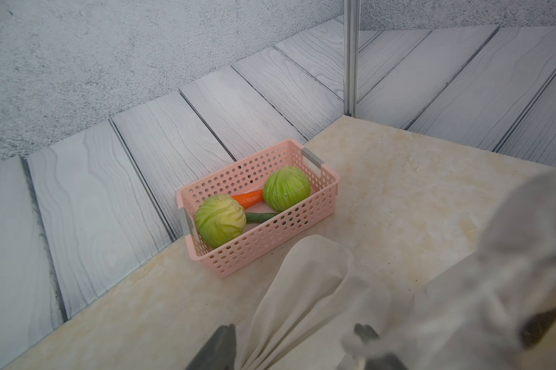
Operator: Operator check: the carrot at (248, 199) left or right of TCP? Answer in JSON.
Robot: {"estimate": "left"}
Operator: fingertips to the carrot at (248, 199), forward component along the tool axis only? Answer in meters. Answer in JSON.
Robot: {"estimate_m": 0.379}
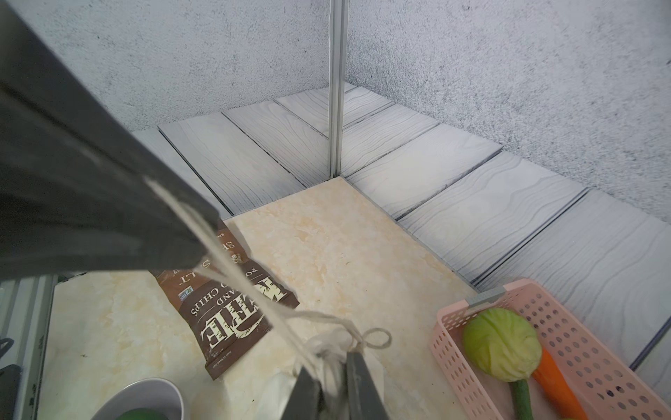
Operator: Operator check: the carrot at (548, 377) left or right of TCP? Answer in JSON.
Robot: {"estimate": "right"}
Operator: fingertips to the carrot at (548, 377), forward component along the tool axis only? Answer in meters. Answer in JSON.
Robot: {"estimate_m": 0.152}
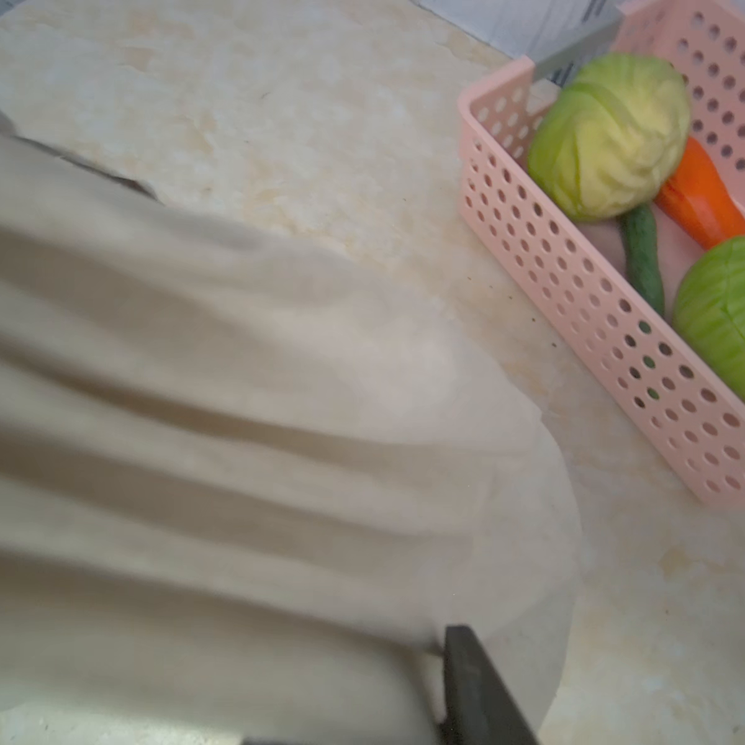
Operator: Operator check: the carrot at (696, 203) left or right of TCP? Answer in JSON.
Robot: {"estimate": "right"}
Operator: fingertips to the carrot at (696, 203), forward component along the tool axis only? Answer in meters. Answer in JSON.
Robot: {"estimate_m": 0.257}
